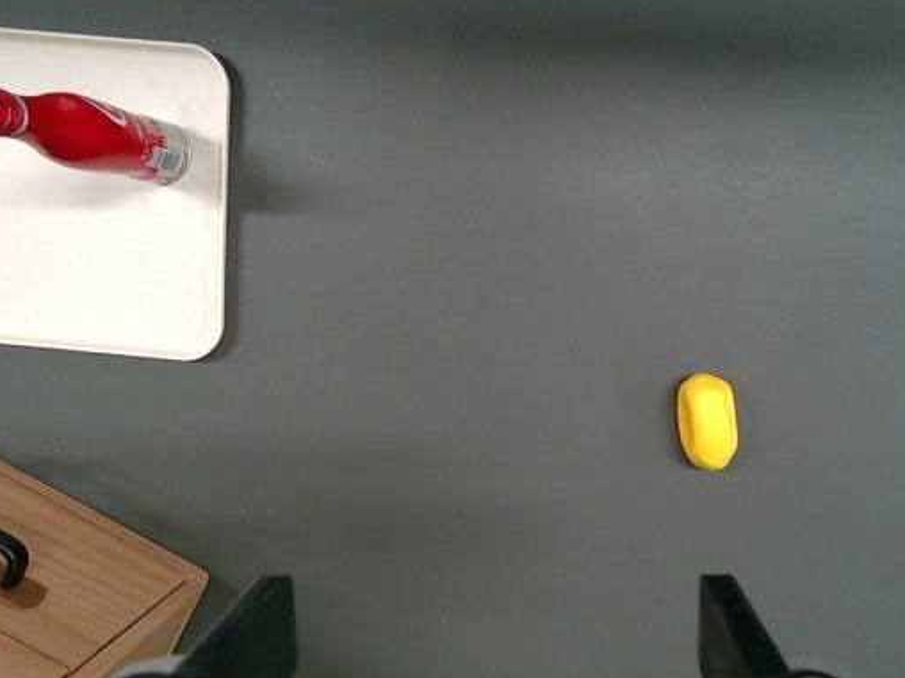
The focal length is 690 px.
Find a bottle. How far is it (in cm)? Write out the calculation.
Pixel: (79, 130)
Opposite edges: (62, 164), (84, 97)
Apparent size = √((84 − 62)² + (164 − 97)²) = 71 px
Actual size ≈ 4.9 cm
Depth = focal length × actual size / apparent size = 690 × 4.9 / 71 = 47.6 cm
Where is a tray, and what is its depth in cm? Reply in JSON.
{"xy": [86, 262], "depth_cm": 60.0}
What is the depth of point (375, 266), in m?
0.59
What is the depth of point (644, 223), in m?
0.58
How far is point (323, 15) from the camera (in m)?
0.57
